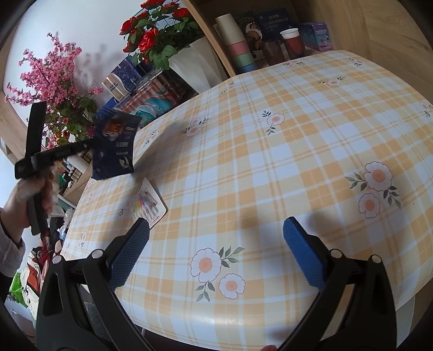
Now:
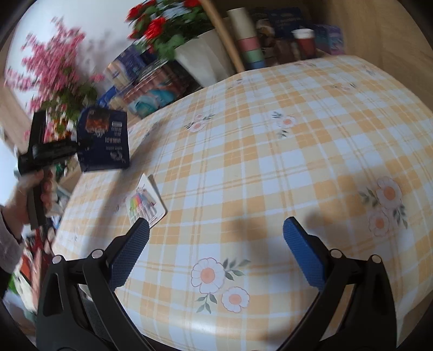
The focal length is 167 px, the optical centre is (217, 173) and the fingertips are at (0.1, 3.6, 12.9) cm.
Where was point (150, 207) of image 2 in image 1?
[152, 207]
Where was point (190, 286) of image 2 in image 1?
[189, 276]
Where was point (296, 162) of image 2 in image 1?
[284, 155]
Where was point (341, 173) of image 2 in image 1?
[328, 161]
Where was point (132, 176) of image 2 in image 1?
[135, 181]
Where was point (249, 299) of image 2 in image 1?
[245, 285]
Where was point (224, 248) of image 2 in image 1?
[220, 238]
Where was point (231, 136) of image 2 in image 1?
[224, 137]
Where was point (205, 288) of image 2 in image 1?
[203, 277]
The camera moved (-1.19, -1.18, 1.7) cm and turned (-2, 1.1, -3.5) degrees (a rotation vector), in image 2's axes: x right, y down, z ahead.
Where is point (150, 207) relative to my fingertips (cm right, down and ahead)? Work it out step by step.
Match in image 1: (152, 207)
Lens distortion: small
Corrected for the turn = (152, 207) rotated by (2, -1.1, 3.5) degrees = (147, 197)
Shift in y = 197 - 207 = -10 px
Pixels from centre = 197 - 173 = 24 px
Depth = (focal length × move down - pixels from centre × move ahead) / shift = (167 × (-1.18) - 24 × 1.7) / (-10) = (-197.06 - 40.8) / (-10) = -237.86 / (-10) = 23.8 cm
Right of the camera ≈ -10.3 cm
Down from the camera ≈ 5.2 cm
Offset = (right, down, depth) - fingertips = (-10.3, 5.2, 23.8) - (0.1, 3.6, 12.9) = (-10.4, 1.6, 10.9) cm
If I closed now, would that point be between the fingertips? no
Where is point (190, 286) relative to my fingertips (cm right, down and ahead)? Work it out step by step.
Match in image 1: (189, 276)
Lens distortion: too large to triangulate
Depth by eye ≈ 14.3 cm
Right of the camera ≈ -2.8 cm
Down from the camera ≈ 11.9 cm
Offset = (right, down, depth) - fingertips = (-2.8, 11.9, 14.3) - (0.1, 3.6, 12.9) = (-2.9, 8.3, 1.4) cm
If I closed now, would that point be between the fingertips? no
